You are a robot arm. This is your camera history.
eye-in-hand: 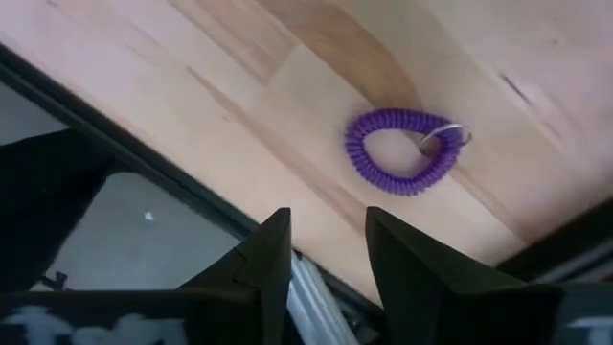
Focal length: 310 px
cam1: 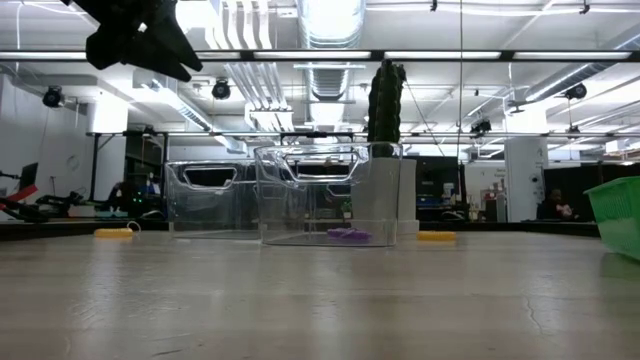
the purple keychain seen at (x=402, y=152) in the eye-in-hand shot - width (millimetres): 53
